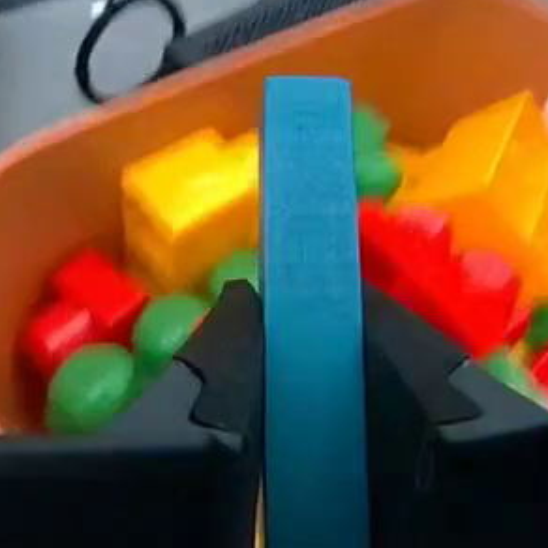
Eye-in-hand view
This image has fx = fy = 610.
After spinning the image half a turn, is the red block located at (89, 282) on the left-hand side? no
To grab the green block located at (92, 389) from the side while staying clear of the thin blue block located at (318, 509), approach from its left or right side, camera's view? left
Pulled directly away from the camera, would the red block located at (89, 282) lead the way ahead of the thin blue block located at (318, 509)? yes
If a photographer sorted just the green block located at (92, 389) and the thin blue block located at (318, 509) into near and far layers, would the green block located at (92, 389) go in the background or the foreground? the background
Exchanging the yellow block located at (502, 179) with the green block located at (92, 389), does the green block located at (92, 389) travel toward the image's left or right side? right
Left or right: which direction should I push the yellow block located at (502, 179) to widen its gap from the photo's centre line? right
